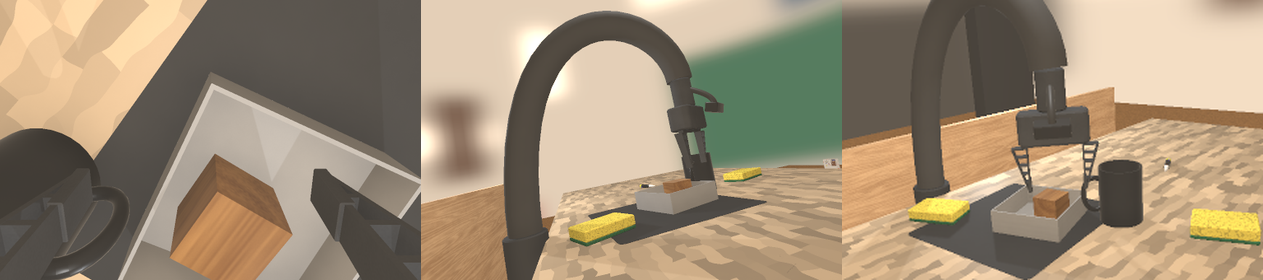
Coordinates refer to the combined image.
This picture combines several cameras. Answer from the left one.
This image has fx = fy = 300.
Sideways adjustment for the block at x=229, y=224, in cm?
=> 1.5 centimeters to the right
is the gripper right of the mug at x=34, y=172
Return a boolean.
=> True
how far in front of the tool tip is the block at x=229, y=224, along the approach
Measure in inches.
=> 1.2 inches
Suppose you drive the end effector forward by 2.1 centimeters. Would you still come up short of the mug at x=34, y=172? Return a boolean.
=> True
